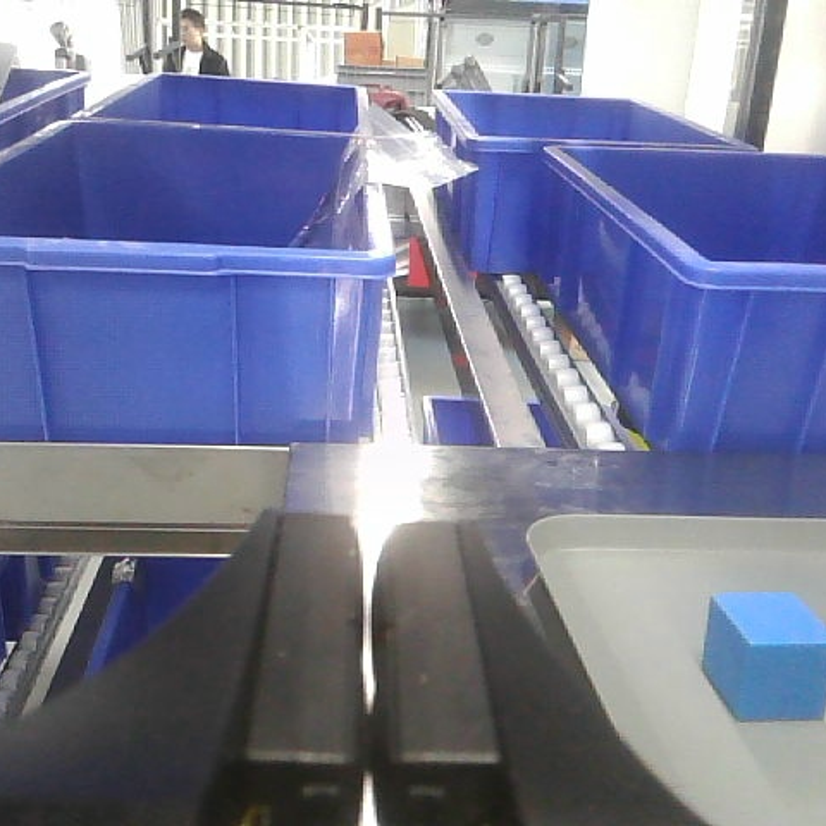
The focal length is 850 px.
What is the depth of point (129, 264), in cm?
53.7
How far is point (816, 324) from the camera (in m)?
0.578
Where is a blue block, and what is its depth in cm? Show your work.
Location: (771, 653)
Opposite edges: (770, 592), (770, 720)
Apparent span = 720 - 592 = 128 px
Physical span ≈ 4.9 cm
Depth = focal length · physical span / apparent span = 850 · 4.9 / 128 = 32.5 cm
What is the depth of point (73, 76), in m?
1.288
